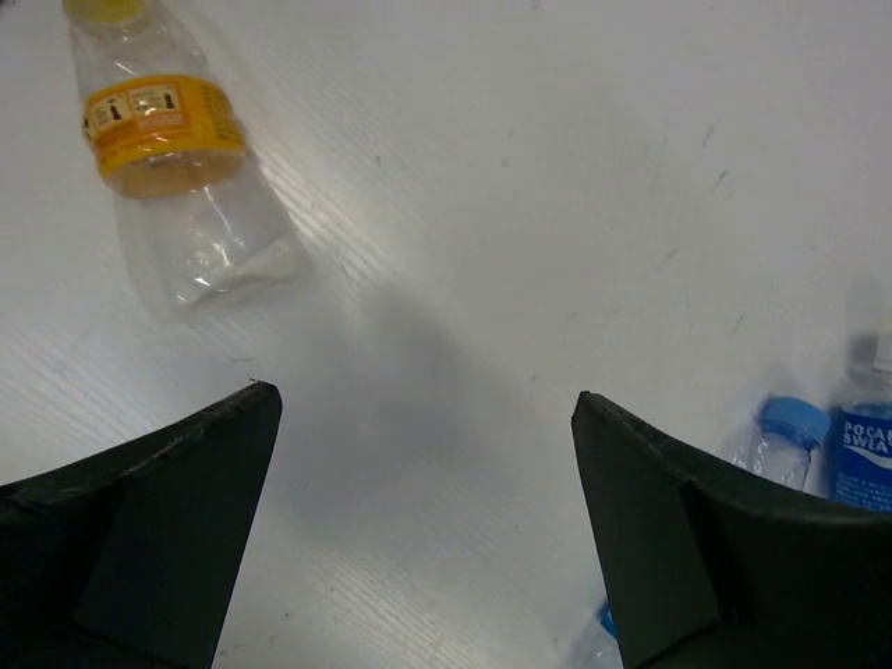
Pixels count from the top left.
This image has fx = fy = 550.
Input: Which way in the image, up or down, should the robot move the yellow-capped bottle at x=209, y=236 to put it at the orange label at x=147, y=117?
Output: up
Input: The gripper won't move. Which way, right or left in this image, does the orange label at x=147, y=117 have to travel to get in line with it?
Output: right
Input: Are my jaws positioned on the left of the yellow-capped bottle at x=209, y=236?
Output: No.
